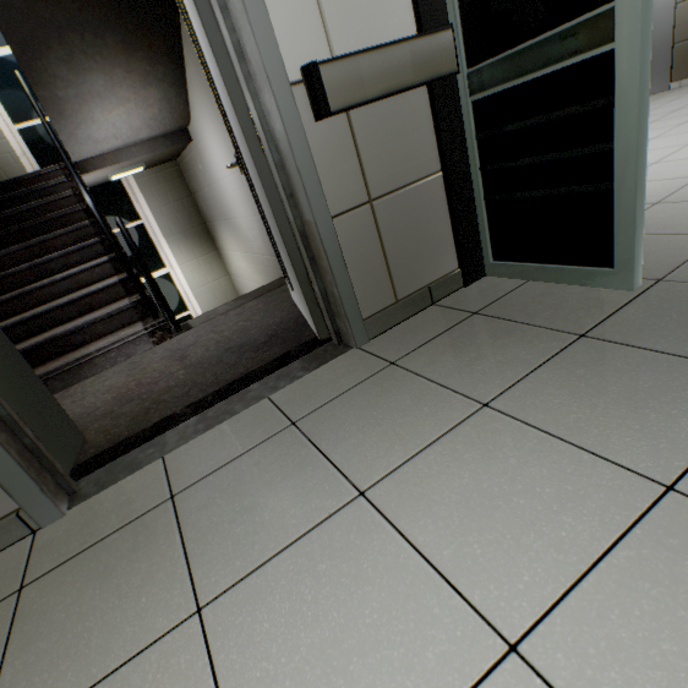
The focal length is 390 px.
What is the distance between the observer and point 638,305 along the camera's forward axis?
60.3 inches

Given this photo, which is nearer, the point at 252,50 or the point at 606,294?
the point at 252,50

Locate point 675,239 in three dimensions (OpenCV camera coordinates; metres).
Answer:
(1.55, -0.49, 1.93)

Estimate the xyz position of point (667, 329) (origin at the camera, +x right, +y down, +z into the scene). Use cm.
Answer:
(108, -4, 135)

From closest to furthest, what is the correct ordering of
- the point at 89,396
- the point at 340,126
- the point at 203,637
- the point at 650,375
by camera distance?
the point at 203,637 < the point at 650,375 < the point at 340,126 < the point at 89,396

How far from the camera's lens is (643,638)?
0.65 metres

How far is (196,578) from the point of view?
101 centimetres

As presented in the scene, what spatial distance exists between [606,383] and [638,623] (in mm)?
709

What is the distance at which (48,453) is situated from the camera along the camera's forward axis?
1494mm

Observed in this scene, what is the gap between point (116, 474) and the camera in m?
1.58

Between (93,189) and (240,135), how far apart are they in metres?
6.06

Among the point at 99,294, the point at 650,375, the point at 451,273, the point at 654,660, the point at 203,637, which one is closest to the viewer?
the point at 654,660

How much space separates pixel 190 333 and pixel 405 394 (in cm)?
217

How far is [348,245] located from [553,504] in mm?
1299

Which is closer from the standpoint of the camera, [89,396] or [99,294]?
[89,396]

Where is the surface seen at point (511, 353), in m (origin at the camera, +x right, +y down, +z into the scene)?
(0.63, 0.04, 1.50)

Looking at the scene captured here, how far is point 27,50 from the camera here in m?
3.39

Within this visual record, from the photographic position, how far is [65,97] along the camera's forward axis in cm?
391

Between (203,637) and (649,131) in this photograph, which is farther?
(649,131)

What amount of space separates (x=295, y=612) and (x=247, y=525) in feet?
1.07

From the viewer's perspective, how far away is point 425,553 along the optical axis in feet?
2.91

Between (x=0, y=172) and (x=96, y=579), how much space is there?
23.0 feet

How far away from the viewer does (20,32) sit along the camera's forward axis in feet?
10.7
